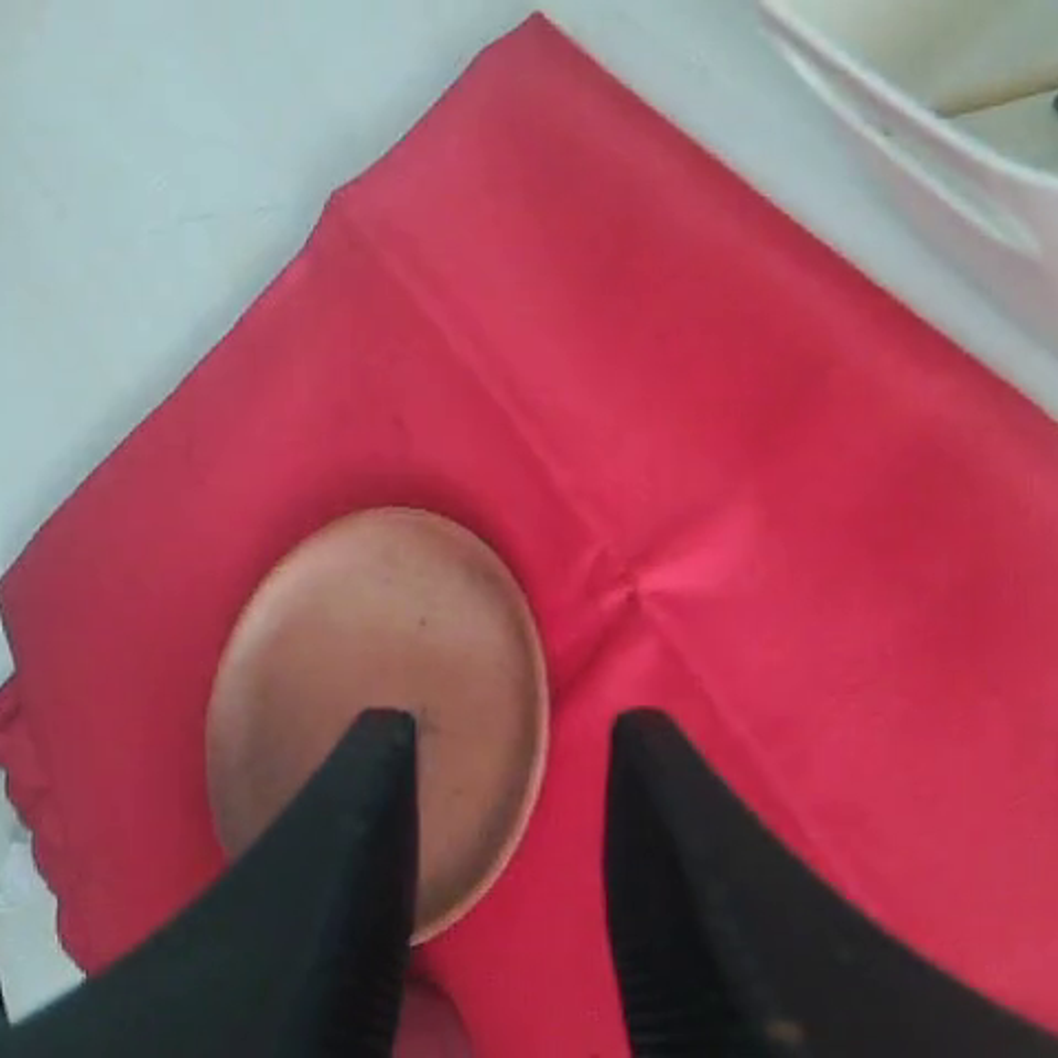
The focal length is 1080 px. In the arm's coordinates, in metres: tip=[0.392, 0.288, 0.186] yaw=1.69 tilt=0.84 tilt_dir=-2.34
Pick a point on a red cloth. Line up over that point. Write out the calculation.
Red cloth: pixel (801, 554)
Where the gripper would land: (947, 786)
Error right in the image ≈ -0.036 m
Error up in the image ≈ 0.065 m
Image right, in the arm's axes = (cos(yaw), sin(yaw)) = (cos(1.69), sin(1.69)) = (-0.119, 0.993)
Image up, in the arm's axes = (-sin(yaw), cos(yaw)) = (-0.993, -0.119)
Move = error right · image right + error up · image up = -0.036 · (-0.119, 0.993) + 0.065 · (-0.993, -0.119) = (-0.060, -0.043) m
Goal = tip + move = (0.392, 0.288) + (-0.060, -0.043) = (0.332, 0.245) m
Distance to move = √((-0.060)² + (-0.043)²) = 0.074 m
Already lined up (within 0.02 m)? 0.074 ≥ 0.02, so no
